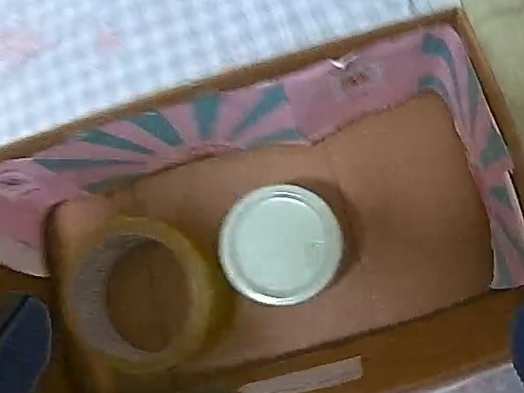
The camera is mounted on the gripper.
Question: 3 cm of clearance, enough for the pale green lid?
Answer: No.

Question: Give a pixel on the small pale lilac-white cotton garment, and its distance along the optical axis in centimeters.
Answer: No small pale lilac-white cotton garment in view, so I can't say.

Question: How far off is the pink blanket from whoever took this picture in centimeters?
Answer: No pink blanket in view, so I can't say.

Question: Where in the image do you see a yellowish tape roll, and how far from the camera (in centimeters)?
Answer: [147, 295], 34.0 cm

